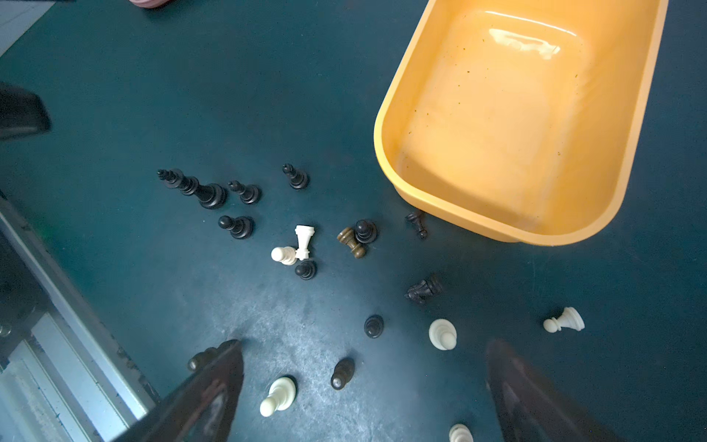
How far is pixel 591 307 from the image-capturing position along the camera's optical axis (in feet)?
0.66

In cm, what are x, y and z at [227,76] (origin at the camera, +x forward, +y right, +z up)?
(30.4, -15.9, 16.1)

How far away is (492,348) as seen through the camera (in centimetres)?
9.3

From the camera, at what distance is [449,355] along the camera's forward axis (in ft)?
0.67

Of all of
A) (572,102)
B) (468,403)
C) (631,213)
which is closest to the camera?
(468,403)

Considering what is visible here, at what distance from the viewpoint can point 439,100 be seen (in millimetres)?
254

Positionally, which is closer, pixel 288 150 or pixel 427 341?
pixel 427 341

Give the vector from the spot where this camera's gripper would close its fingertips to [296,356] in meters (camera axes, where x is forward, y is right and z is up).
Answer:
(0.121, -0.053, -0.062)

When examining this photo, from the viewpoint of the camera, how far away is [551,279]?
209 millimetres

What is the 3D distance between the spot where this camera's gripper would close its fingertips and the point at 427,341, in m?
0.14

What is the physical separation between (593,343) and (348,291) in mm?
199

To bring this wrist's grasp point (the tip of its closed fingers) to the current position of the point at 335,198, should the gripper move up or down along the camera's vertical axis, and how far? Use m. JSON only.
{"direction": "up", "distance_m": 0.069}

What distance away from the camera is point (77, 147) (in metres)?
0.30

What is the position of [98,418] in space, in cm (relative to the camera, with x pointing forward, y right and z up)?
(22.2, -23.2, -16.8)

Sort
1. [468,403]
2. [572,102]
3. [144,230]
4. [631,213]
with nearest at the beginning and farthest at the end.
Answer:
[468,403] → [631,213] → [572,102] → [144,230]

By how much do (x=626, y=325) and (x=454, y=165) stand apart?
0.587ft

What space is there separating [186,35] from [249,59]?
105 millimetres

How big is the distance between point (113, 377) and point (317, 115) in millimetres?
308

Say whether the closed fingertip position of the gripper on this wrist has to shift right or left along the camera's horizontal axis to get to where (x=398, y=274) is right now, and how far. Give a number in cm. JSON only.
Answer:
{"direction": "right", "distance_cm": 3.8}

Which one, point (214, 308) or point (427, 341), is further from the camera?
point (214, 308)

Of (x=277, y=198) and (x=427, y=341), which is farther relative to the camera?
(x=277, y=198)

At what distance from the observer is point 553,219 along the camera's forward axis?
0.667 feet

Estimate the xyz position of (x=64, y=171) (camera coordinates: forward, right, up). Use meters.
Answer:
(0.295, -0.349, 0.052)

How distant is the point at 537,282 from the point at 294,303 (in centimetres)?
21.2

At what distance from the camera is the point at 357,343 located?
21.4cm

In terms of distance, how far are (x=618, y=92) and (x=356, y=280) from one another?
0.821 ft

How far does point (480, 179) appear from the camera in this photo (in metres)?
0.23
